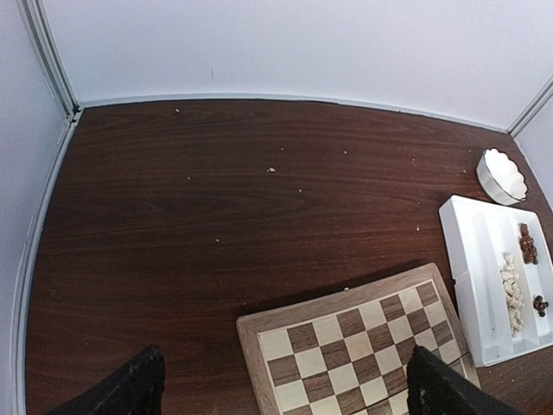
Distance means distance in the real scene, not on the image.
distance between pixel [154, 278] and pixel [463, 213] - 0.509 meters.
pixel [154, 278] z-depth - 0.334 meters.
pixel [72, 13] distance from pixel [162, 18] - 0.166 meters.
